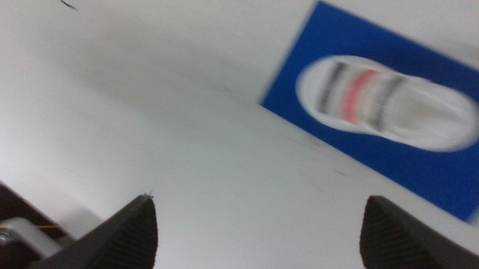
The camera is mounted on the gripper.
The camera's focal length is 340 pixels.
Measured sideways from the fingers, the position of the shoe at (385,102) is 9cm to the right.
The distance between the camera and the shoe at (385,102) comes out to 23cm.
In the wrist camera frame, the gripper points at the shoe at (385,102) by going up.
